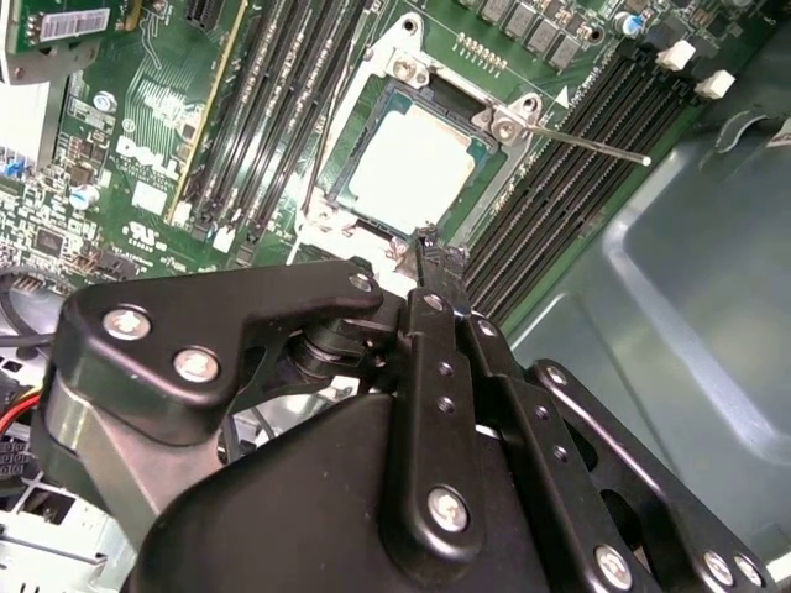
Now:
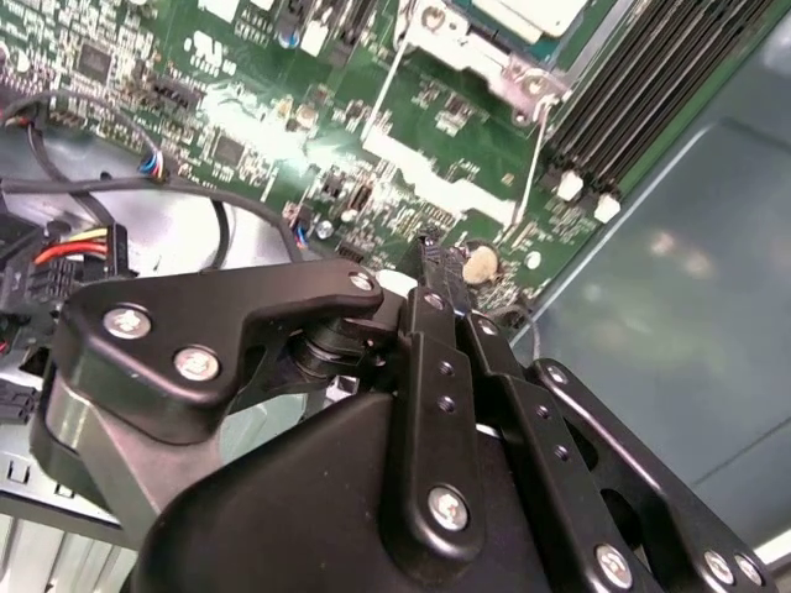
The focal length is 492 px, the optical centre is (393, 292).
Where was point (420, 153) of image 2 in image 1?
hidden
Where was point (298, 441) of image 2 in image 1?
on the gripper
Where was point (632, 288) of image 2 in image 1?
hidden
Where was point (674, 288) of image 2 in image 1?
hidden
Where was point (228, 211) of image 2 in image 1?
hidden
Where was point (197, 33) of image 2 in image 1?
[132, 223]
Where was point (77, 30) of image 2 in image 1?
[33, 220]
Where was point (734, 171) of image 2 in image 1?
[572, 344]
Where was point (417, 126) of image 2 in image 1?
hidden
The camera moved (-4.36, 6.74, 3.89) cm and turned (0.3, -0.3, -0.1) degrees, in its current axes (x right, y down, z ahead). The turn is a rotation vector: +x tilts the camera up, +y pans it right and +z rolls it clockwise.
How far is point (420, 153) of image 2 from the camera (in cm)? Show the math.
Match in image 1: hidden, so can't triangulate
Estimated depth ≈ 20.8 cm
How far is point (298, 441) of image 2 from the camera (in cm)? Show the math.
Match in image 1: it moves with the camera, so can't triangulate
Estimated depth ≈ 7.1 cm
